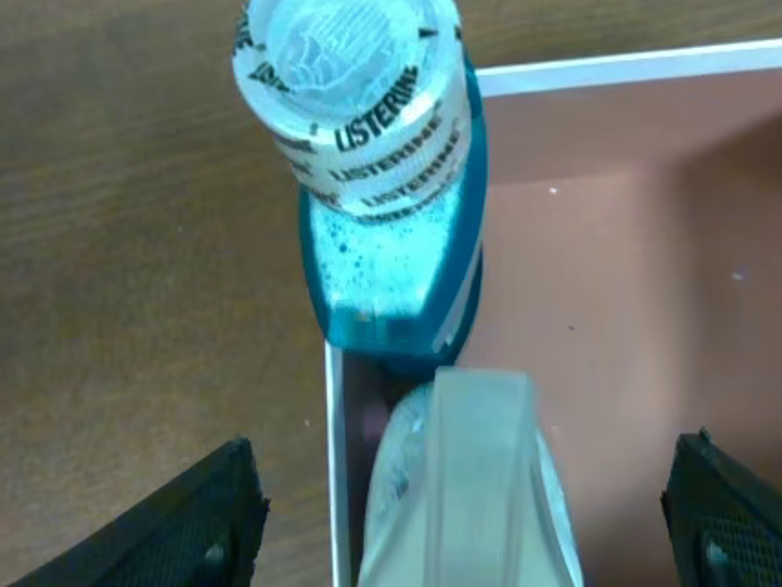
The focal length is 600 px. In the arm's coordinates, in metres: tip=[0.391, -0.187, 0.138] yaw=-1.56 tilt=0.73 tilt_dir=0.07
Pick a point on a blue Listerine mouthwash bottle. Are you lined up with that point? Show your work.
Blue Listerine mouthwash bottle: at (351, 68)
Where the gripper would land if it went straight down: (484, 445)
Gap right in the image ≈ -0.013 m
Gap up in the image ≈ 0.051 m
Image right, in the arm's axes = (cos(yaw), sin(yaw)) = (cos(-1.56), sin(-1.56)) = (0.011, -1.000)
Image up, in the arm's axes = (-sin(yaw), cos(yaw)) = (1.000, 0.011)
Move = gap right × image right + gap up × image up = -0.013 × (0.011, -1.000) + 0.051 × (1.000, 0.011) = (0.051, 0.014) m
Target = tip + move = (0.391, -0.187) + (0.051, 0.014) = (0.442, -0.173) m
Length of the move = √(0.051² + 0.014²) = 0.053 m
Lined up (within 0.02 m)? 0.053 ≥ 0.02, so no
